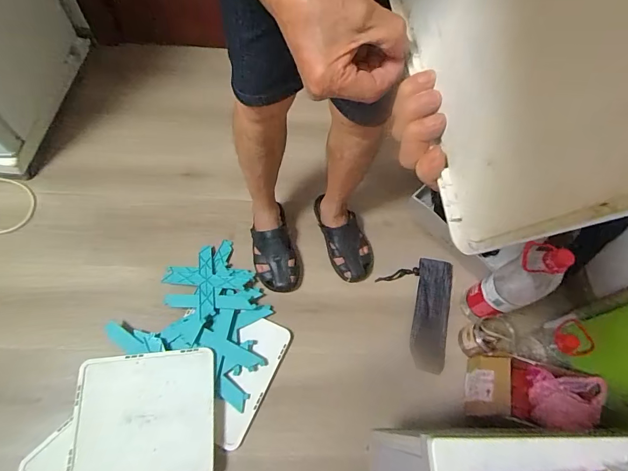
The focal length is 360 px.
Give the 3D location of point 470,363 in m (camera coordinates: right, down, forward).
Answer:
(0.349, 0.286, 0.812)

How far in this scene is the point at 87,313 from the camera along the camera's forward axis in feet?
2.922

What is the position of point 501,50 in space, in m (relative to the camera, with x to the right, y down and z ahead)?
(0.114, -0.113, 0.221)

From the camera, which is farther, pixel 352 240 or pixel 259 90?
pixel 352 240

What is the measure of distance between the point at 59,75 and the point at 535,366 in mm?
1406

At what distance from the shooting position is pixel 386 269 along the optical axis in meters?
0.985

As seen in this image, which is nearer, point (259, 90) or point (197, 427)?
point (259, 90)

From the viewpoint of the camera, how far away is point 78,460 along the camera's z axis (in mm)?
638

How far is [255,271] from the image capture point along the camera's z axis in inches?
34.13

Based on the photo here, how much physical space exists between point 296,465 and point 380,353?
0.299 meters

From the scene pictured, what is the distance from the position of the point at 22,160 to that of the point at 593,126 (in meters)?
1.142

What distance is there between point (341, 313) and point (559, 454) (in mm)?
564

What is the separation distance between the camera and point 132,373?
707mm

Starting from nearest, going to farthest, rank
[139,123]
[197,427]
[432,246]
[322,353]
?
1. [197,427]
2. [322,353]
3. [432,246]
4. [139,123]

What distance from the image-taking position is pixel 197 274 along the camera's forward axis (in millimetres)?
832

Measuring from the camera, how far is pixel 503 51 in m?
0.219

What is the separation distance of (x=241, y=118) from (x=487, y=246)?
493mm

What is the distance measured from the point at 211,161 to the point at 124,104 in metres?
0.310

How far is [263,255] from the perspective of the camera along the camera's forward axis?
85.5 cm

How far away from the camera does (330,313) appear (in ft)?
2.982

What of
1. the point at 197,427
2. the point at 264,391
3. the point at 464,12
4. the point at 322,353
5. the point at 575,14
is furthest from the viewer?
the point at 322,353

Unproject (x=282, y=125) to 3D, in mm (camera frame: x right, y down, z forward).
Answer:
(-58, -199, 658)

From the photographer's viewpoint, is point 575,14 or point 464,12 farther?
point 464,12
